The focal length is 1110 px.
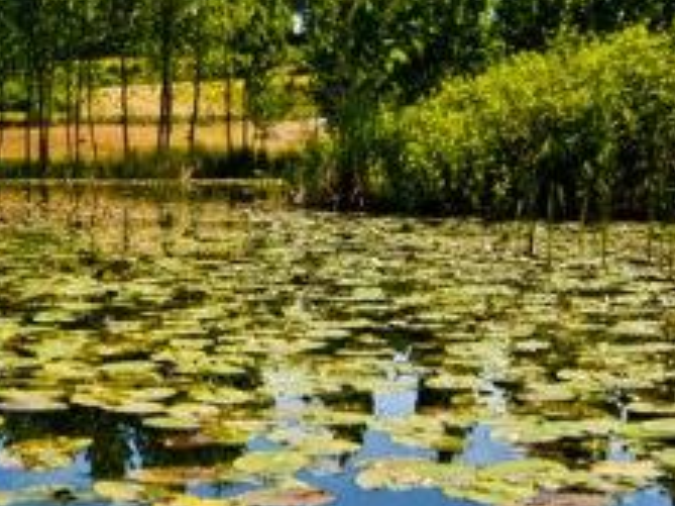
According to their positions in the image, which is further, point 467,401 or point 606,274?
point 606,274

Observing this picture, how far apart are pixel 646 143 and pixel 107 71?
52.1m

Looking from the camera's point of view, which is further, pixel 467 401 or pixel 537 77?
pixel 537 77

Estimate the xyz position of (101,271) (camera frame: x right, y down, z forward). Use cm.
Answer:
(-185, 14, 854)

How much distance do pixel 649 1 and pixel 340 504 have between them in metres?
39.5

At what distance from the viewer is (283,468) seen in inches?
125

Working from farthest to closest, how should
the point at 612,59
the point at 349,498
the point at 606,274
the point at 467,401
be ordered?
the point at 612,59
the point at 606,274
the point at 467,401
the point at 349,498

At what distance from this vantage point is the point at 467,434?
3656 mm

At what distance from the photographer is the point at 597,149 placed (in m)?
14.5

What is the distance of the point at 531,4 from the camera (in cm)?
4003

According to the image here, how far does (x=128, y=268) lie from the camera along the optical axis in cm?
879

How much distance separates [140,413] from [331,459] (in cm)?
83

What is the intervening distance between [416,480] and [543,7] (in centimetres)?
3871

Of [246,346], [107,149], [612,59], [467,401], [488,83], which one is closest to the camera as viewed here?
[467,401]

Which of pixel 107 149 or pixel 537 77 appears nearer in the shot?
pixel 537 77

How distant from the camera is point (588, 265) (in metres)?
8.86

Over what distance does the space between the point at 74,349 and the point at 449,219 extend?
11124 millimetres

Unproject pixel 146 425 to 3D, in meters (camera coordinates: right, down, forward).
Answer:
(-0.64, 0.57, 3.70)

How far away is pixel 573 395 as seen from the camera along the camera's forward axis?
413 cm

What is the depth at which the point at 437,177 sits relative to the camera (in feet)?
55.3

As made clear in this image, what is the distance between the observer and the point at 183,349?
5069 mm

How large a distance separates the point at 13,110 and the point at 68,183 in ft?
83.5

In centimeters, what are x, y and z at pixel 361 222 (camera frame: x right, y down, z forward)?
(32, -44, 1545)
